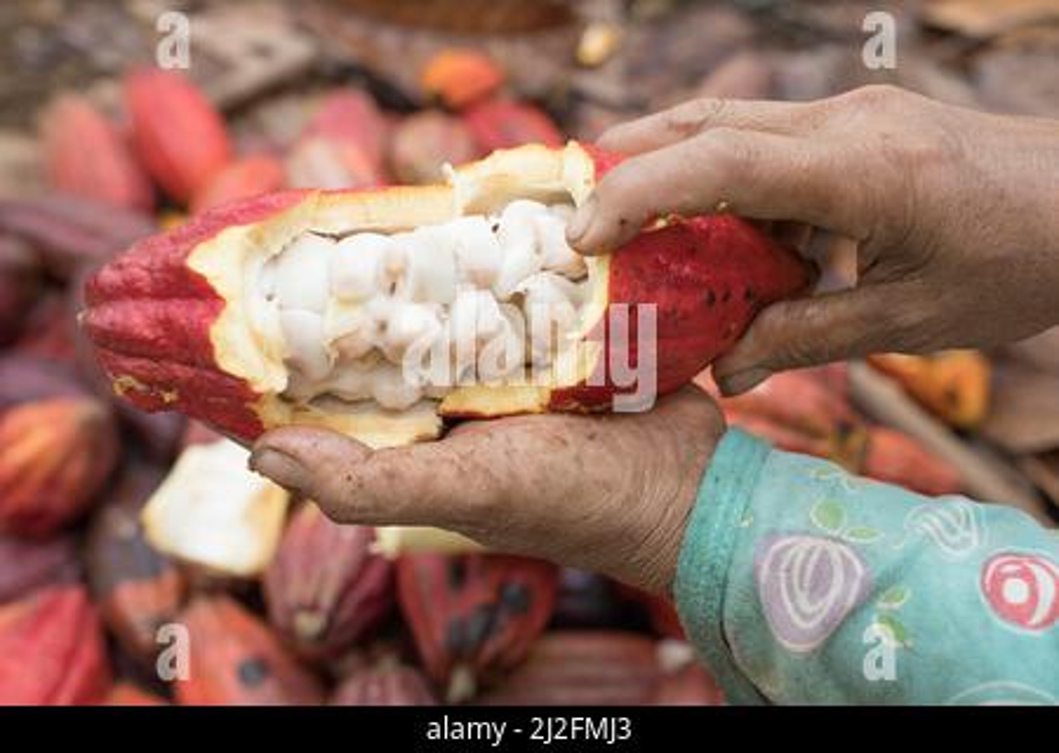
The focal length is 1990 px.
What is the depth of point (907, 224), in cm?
54.1
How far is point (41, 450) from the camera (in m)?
0.717
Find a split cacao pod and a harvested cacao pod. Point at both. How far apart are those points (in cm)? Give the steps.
Split cacao pod: pixel (245, 370), depth ≈ 52.3 cm
Harvested cacao pod: pixel (422, 307), depth ≈ 54.5 cm
Offset in the image plane ≈ 4.8 cm
Depth offset = 54.5 - 52.3 = 2.2 cm
Straight-line distance = √(offset in the image plane² + depth offset²) = √(4.8² + 2.2²) = 5.3 cm
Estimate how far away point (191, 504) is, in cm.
70.7
